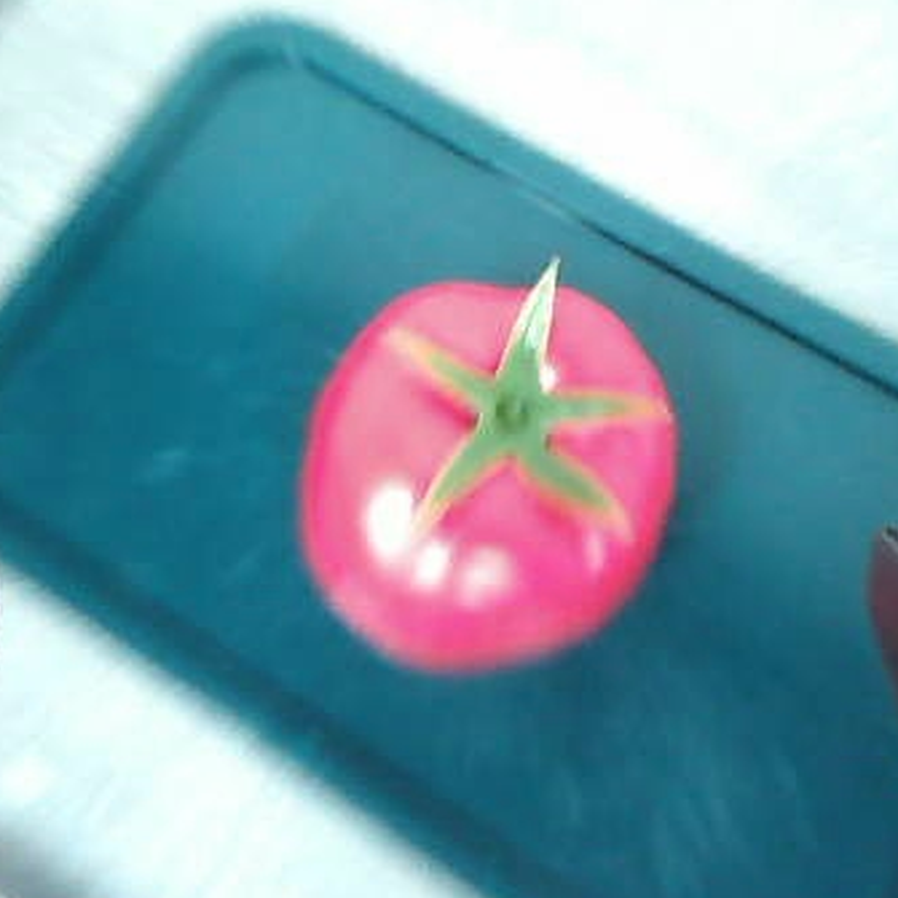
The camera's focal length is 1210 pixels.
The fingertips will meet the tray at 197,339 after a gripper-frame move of 2.4 inches left, 2.1 inches down and 6.9 inches forward.
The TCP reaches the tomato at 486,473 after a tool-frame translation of 0.4 inches right, 1.7 inches down and 3.7 inches forward.
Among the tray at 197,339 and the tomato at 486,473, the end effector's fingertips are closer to the tomato.
